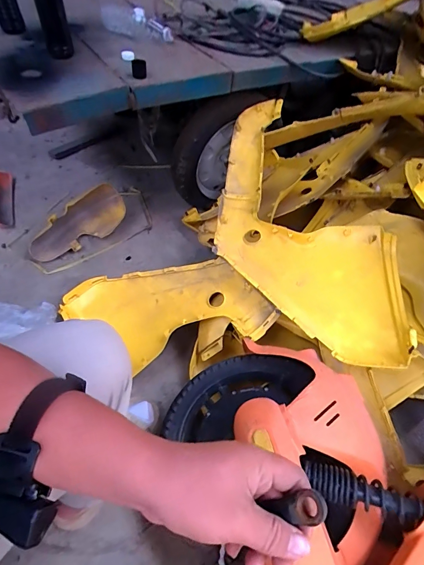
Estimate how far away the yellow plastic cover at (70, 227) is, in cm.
110.3
